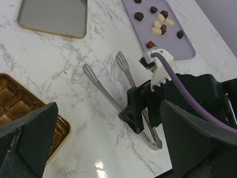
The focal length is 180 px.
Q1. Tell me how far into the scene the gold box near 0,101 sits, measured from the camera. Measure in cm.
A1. Approximately 31.5 cm

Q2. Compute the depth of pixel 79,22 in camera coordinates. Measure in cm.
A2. Approximately 54.0 cm

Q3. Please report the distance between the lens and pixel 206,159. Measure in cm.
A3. Approximately 8.2 cm

